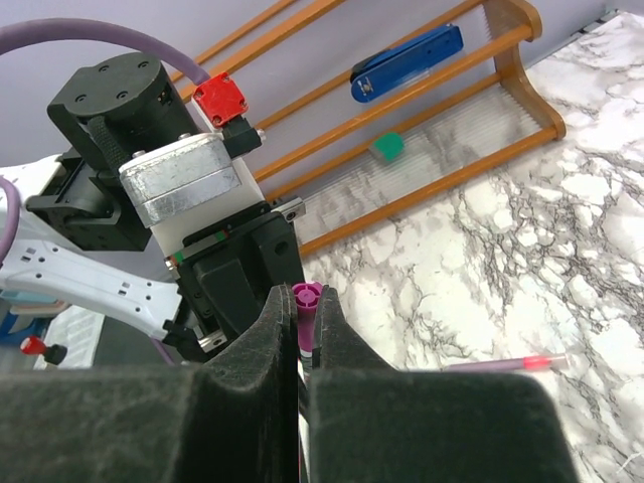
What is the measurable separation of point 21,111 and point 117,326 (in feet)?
1.383

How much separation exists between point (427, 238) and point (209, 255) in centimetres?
41.8

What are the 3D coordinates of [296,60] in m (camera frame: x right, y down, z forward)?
(-0.045, -0.288, 0.615)

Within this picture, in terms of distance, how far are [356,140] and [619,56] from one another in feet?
1.354

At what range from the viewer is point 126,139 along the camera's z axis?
211 mm

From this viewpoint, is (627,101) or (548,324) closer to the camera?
(548,324)

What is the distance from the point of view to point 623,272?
0.415 m

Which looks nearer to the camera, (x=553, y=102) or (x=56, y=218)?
(x=56, y=218)

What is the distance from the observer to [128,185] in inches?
5.76

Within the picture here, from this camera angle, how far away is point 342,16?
58.4 cm

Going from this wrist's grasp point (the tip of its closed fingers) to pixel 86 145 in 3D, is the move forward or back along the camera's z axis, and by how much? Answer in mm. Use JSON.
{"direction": "forward", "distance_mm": 83}

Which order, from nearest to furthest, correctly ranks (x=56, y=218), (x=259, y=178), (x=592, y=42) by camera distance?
(x=56, y=218) → (x=259, y=178) → (x=592, y=42)

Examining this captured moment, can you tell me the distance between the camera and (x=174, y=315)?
1.565ft

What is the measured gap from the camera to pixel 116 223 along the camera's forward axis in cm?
26.9

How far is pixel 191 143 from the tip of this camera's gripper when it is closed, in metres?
0.074

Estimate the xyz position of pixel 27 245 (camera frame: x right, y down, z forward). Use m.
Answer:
(-0.323, 0.001, 0.424)

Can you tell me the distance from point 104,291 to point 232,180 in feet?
1.210

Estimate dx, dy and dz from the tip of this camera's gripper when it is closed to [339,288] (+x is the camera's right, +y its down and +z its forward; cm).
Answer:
(2.7, 4.5, 43.6)

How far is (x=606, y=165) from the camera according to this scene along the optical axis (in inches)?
19.34

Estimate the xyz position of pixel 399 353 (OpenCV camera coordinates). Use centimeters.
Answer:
(9.2, 13.4, 48.3)

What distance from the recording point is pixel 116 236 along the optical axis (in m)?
0.280

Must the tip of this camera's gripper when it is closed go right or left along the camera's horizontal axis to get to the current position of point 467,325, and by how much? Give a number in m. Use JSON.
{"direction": "right", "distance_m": 0.173}

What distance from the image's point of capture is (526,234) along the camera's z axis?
1.613 ft

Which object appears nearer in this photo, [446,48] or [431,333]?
[431,333]

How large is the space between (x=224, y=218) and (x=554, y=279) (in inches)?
15.65

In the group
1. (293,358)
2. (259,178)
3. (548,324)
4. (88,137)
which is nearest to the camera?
(293,358)

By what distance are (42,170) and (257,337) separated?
30.1cm
